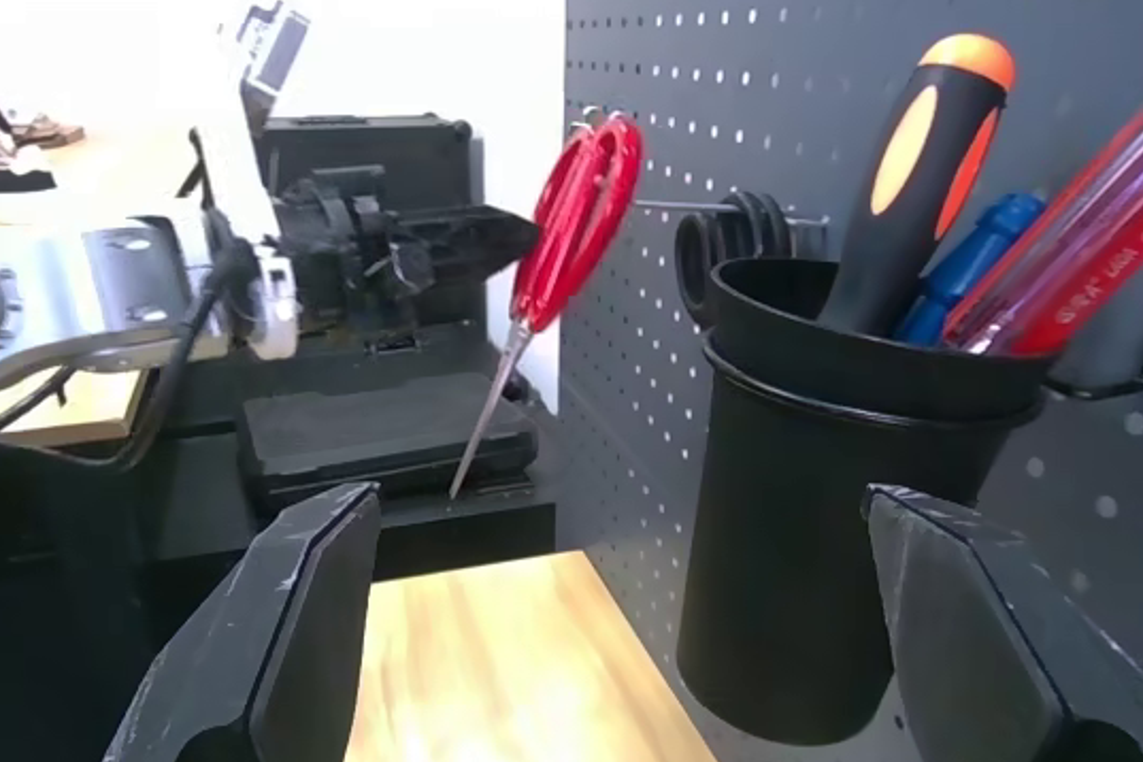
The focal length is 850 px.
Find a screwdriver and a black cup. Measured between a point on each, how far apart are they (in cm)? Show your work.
Screwdriver: at (943, 120), depth: about 19.9 cm
Black cup: at (820, 411), depth: about 18.4 cm
Gap across the image: about 7.8 cm
Depth gap = 19.9 - 18.4 = 1.5 cm
Straight-line distance = sqrt(gap across the image^2 + depth gap^2) = sqrt(7.8^2 + 1.5^2) = 7.9 cm
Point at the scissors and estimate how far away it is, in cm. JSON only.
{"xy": [590, 190], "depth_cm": 33.3}
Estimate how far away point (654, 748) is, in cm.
49.5
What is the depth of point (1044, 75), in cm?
23.2
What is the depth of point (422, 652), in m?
0.57
